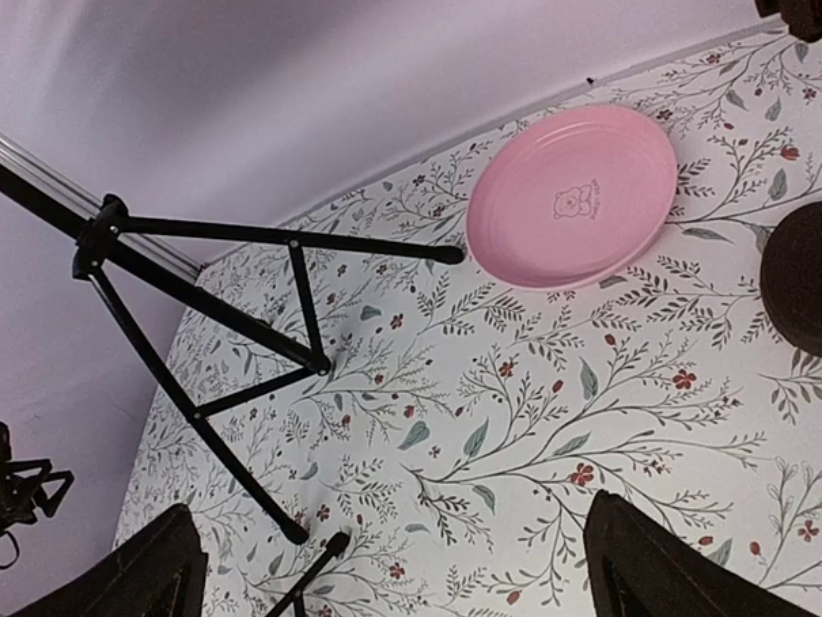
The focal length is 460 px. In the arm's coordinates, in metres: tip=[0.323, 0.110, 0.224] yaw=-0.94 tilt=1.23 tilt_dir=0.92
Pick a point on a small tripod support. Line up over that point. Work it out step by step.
Small tripod support: at (95, 235)
Where the gripper would land: (622, 554)
Error right in the picture ≈ -0.239 m
Error up in the picture ≈ 0.215 m
Picture right, in the arm's axes = (cos(yaw), sin(yaw)) = (cos(-0.94), sin(-0.94)) = (0.590, -0.808)
Picture up, in the arm's axes = (-sin(yaw), cos(yaw)) = (0.808, 0.590)
Move = error right × picture right + error up × picture up = -0.239 × (0.590, -0.808) + 0.215 × (0.808, 0.590) = (0.033, 0.320) m
New position = tip + move = (0.323, 0.110) + (0.033, 0.320) = (0.356, 0.430) m
Distance to move = √(0.033² + 0.320²) = 0.322 m
Lined up already (within 0.02 m)? 0.322 ≥ 0.02, so no
